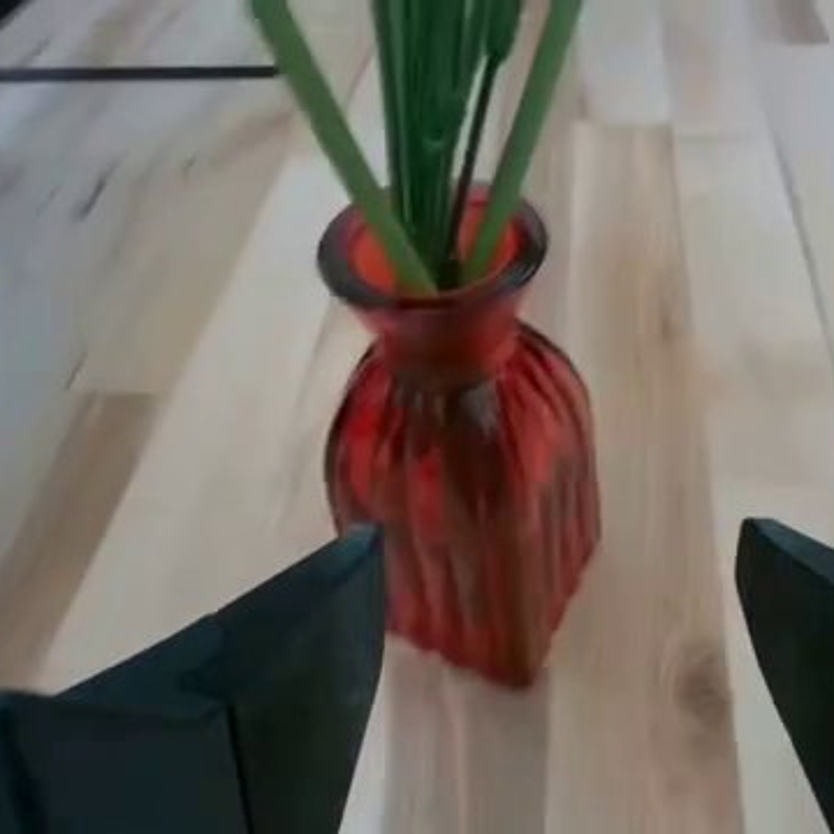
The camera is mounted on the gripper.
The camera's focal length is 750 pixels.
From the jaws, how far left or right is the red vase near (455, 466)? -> Left by 2 cm.
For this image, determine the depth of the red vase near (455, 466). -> Roughly 14 cm.
